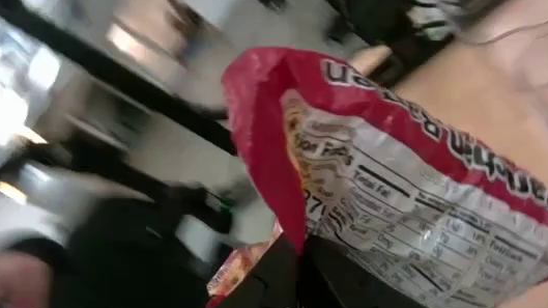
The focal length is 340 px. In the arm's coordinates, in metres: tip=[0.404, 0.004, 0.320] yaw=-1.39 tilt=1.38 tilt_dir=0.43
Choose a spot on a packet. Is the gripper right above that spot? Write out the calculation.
Packet: pixel (378, 180)
Where the gripper would land: below the image
Offset right in the image ≈ 0.032 m
Offset up in the image ≈ 0.005 m
Image right, in the arm's axes = (cos(yaw), sin(yaw)) = (cos(-1.39), sin(-1.39)) = (0.180, -0.984)
Image up, in the arm's axes = (-sin(yaw), cos(yaw)) = (0.984, 0.180)
Move = offset right * image right + offset up * image up = 0.032 * (0.180, -0.984) + 0.005 * (0.984, 0.180) = (0.011, -0.031) m
New position = tip + move = (0.404, 0.004) + (0.011, -0.031) = (0.415, -0.027) m
Distance to move = sqrt(0.011^2 + (-0.031)^2) = 0.033 m
Lined up (within 0.02 m)? 0.033 >= 0.02, so no
